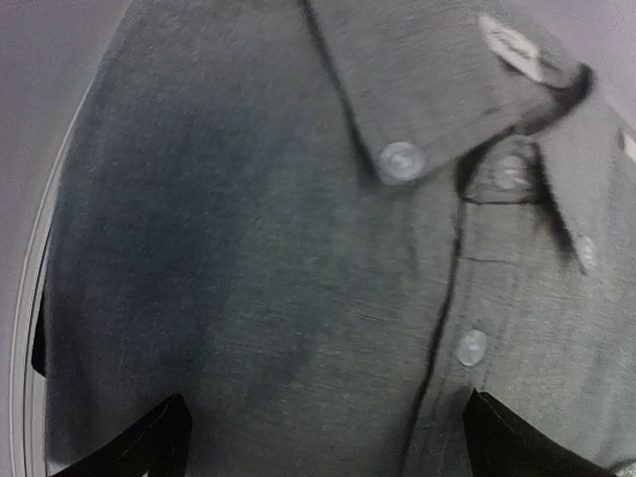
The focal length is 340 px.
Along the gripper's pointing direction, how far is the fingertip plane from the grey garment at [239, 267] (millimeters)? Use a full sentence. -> Along the tool axis, the grey garment at [239, 267] sits beyond the tool tip by 22mm.
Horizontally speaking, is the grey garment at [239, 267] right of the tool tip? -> no
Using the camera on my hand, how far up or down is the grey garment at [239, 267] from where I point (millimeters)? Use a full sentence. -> To line the gripper up with the grey garment at [239, 267] in its own frame, it must move 41mm up.
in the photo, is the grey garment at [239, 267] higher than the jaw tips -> Yes.
